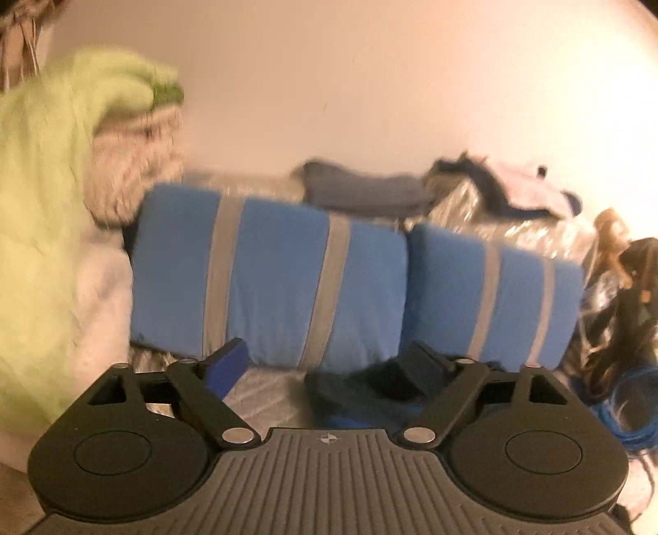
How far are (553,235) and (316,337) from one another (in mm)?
733

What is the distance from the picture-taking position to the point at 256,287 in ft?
1.766

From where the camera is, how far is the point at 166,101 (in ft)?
1.791

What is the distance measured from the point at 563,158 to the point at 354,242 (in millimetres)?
866

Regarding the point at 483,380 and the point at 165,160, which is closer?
the point at 483,380

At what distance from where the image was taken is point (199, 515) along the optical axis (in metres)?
0.037

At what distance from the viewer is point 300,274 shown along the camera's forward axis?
1.822 feet

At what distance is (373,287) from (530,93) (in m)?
0.845

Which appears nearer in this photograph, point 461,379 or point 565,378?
point 461,379

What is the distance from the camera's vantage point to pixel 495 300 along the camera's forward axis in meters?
0.620

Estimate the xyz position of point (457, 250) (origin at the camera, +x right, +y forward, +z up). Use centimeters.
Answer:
(28.1, 61.8, 5.9)

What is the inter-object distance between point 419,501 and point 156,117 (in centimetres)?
74.1

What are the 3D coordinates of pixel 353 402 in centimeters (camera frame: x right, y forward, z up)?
(4.3, 50.5, -22.1)

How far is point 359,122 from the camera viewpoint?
74.3 cm

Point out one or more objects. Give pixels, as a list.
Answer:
- pale green blanket [45,231]

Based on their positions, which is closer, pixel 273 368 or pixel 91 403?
pixel 91 403

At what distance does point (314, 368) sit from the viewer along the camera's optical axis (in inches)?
23.97

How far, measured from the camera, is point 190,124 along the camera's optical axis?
68.9cm
